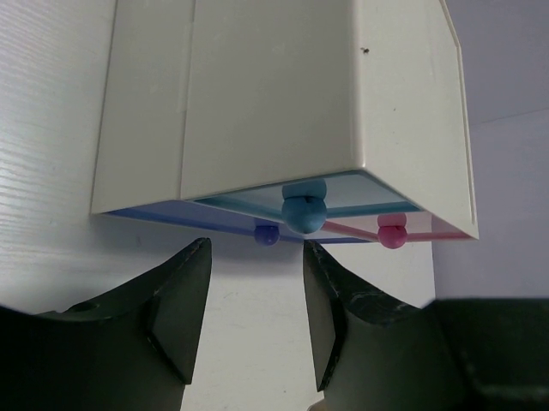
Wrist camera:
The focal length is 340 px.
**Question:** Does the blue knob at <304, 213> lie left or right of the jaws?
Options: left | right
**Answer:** right

